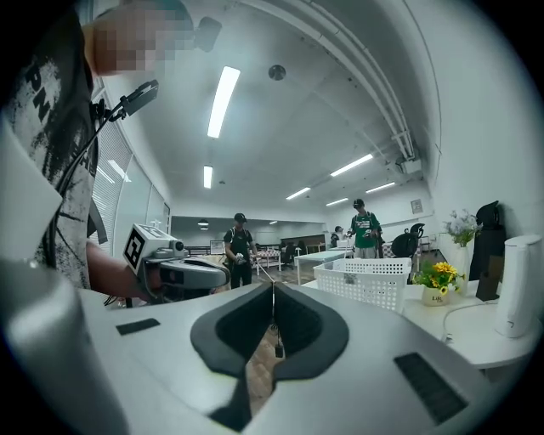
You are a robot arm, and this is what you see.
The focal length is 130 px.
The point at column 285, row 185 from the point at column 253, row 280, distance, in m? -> 4.074 m
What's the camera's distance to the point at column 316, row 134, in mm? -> 2896 mm
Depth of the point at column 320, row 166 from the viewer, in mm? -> 4259 mm
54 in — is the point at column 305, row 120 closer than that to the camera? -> no
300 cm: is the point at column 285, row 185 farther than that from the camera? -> yes
